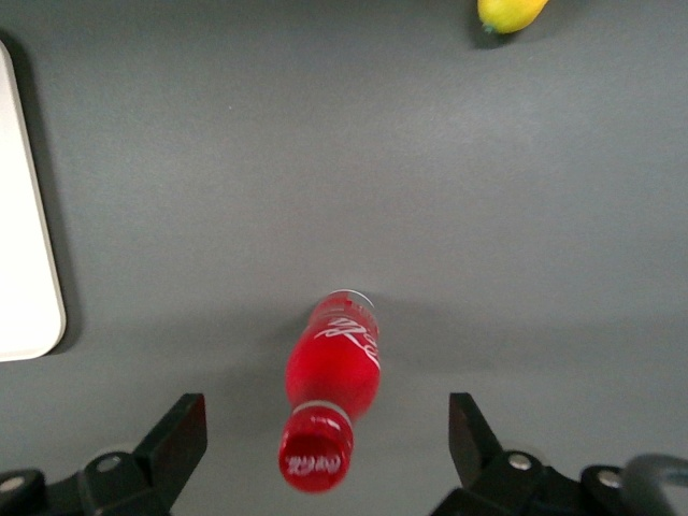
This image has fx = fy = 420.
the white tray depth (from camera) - 333 mm
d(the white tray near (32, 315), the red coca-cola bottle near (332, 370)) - 289 mm
